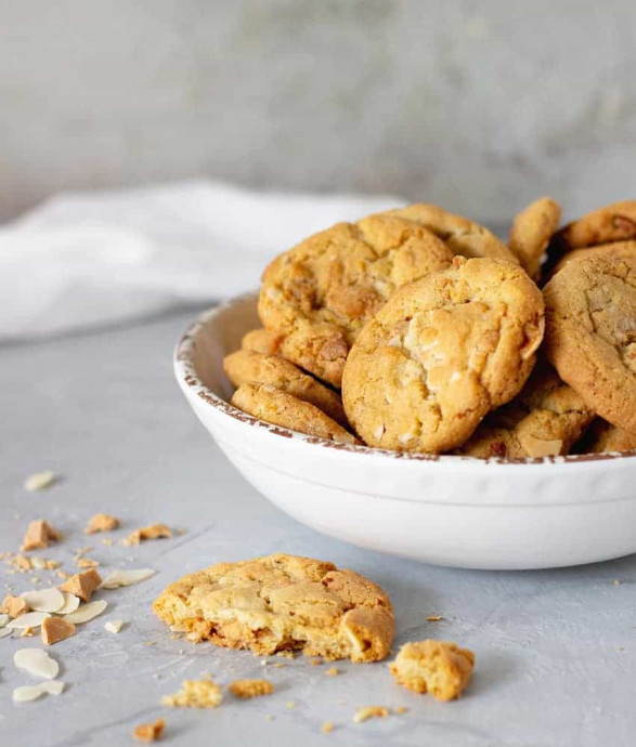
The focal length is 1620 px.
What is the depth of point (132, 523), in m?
0.55
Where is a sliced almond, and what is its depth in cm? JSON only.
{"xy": [126, 577], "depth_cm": 50.7}
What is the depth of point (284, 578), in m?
0.48
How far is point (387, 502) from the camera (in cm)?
46.2
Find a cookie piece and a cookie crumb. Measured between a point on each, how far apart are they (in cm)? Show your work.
Cookie piece: pixel (283, 607), depth ≈ 45.7 cm
Cookie crumb: pixel (433, 668), depth ≈ 43.2 cm
Difference across the image ≈ 4.3 cm
Depth difference = 45.7 - 43.2 = 2.5 cm
Total distance = √(difference across the image² + depth difference²) = √(4.3² + 2.5²) = 5.0 cm
